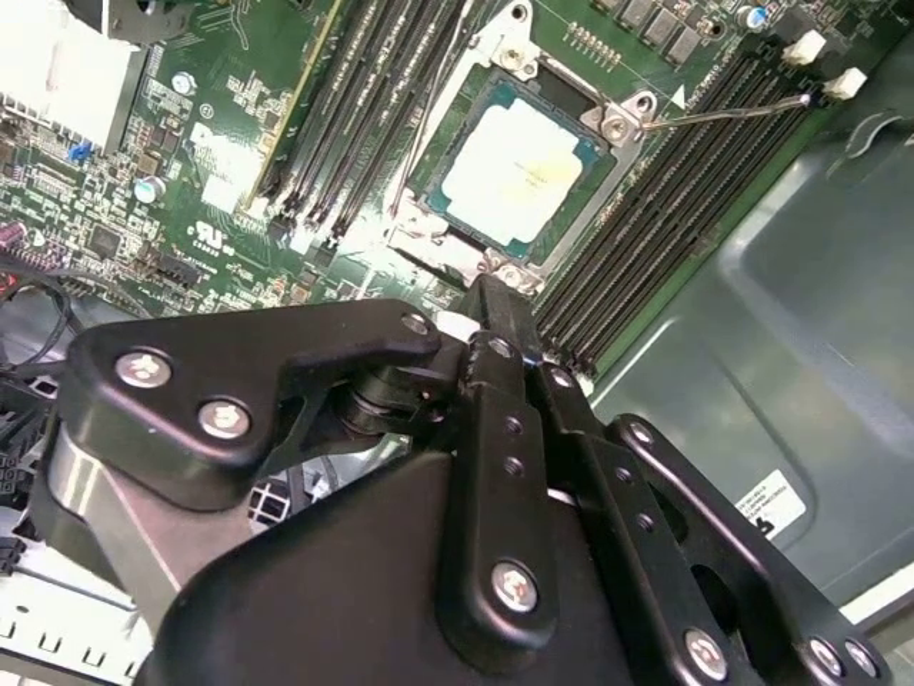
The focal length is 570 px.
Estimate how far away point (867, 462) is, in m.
0.141
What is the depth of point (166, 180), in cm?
22.7
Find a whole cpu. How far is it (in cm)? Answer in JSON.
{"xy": [521, 172], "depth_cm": 21.6}
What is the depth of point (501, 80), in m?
0.204
